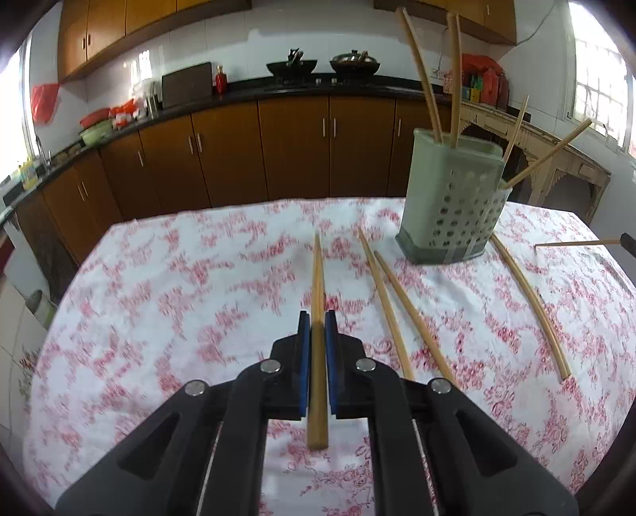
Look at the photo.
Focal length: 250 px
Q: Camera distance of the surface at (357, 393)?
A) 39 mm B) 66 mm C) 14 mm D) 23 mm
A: B)
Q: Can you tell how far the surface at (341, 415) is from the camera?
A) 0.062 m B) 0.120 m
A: A)
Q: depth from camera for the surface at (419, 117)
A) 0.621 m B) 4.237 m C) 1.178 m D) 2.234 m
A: C)
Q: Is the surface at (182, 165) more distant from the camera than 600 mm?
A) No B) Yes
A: B)
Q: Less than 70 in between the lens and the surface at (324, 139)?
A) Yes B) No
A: A)
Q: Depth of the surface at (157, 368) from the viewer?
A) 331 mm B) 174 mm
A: B)
